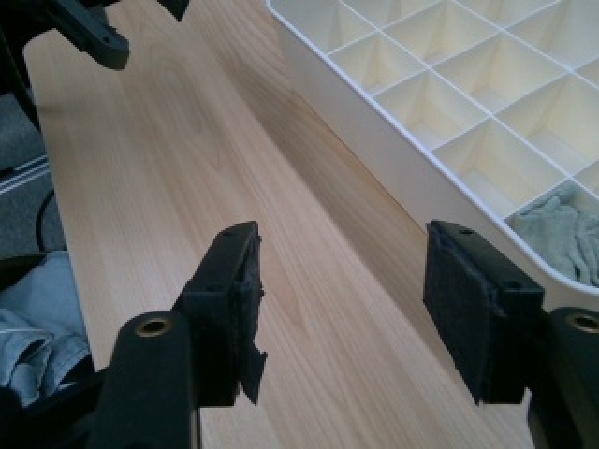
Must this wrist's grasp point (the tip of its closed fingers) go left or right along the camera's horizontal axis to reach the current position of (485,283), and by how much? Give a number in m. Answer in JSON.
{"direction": "right", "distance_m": 0.021}

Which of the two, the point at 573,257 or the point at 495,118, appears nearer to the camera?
the point at 573,257

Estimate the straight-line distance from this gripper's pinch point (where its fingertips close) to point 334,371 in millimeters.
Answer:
135

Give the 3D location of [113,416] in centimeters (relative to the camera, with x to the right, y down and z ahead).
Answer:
(-2.3, 2.4, 5.1)

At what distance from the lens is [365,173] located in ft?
0.956

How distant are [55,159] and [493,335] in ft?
1.267

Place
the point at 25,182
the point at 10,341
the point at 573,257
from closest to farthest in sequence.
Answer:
1. the point at 573,257
2. the point at 10,341
3. the point at 25,182

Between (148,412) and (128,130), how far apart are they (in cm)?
35.3

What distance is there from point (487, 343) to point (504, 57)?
0.280 metres

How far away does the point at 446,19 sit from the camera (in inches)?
12.41

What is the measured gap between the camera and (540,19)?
0.289m

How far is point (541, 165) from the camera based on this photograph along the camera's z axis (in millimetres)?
221

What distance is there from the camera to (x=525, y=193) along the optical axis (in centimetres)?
24.4

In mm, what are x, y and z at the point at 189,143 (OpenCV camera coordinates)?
(-90, -67, 339)

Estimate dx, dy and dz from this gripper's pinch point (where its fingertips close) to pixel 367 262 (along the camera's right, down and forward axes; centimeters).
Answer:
(3.2, 1.8, 14.2)

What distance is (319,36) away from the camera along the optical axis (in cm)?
34.2

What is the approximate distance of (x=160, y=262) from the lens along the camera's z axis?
281 mm

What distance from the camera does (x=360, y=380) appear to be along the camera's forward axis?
21.9 cm

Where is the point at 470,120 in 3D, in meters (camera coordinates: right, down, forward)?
(0.109, -0.066, 0.255)

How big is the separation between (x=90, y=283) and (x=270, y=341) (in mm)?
137

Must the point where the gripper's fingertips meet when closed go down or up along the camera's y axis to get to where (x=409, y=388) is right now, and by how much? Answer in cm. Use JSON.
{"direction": "down", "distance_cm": 8.0}

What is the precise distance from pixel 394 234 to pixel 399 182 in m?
0.036

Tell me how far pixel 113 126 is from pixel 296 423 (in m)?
0.297

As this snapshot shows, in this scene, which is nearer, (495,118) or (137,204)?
(495,118)

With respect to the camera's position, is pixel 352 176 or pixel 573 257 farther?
pixel 352 176

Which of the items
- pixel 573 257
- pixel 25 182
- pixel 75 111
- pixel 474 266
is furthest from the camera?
pixel 25 182

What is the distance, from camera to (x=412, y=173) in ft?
0.723
